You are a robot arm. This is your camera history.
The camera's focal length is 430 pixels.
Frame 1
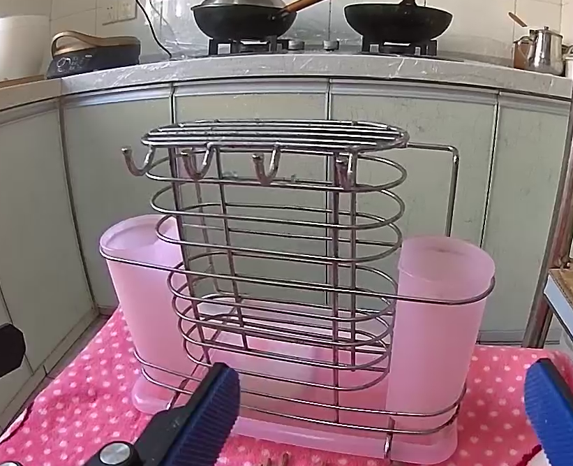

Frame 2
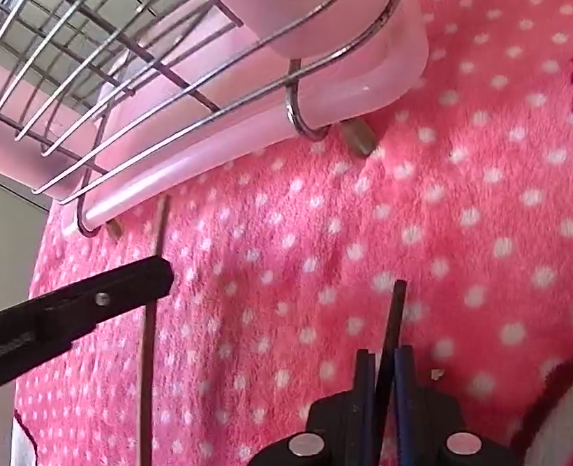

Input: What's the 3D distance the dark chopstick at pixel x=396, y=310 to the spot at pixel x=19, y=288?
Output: roughly 0.969 meters
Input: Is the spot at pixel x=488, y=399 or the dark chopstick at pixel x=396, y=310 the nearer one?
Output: the spot at pixel x=488, y=399
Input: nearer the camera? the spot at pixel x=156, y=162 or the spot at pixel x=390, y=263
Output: the spot at pixel x=390, y=263
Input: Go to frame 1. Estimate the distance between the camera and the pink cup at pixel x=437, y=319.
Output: roughly 0.226 meters
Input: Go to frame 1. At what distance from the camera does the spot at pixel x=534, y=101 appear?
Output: roughly 0.847 meters
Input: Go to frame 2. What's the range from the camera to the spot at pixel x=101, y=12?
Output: roughly 0.888 meters
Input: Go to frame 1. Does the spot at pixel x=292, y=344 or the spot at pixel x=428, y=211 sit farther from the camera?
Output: the spot at pixel x=428, y=211
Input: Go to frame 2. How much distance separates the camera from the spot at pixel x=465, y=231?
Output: roughly 0.132 meters
